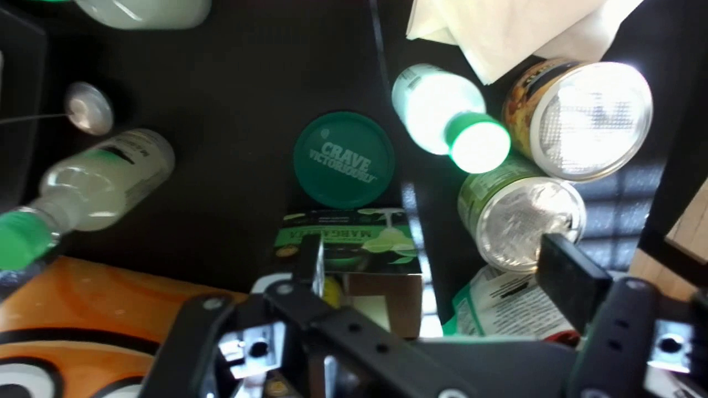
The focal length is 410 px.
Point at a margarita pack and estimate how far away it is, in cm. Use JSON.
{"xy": [354, 244], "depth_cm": 30.8}
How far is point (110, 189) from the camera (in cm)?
25.7
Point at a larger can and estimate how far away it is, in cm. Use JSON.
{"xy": [592, 121], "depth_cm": 28.9}
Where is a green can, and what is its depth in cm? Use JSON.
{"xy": [525, 224], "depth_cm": 32.2}
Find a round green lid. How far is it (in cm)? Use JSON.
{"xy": [344, 161], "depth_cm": 35.1}
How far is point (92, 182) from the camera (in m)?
0.251
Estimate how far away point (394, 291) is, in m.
0.280
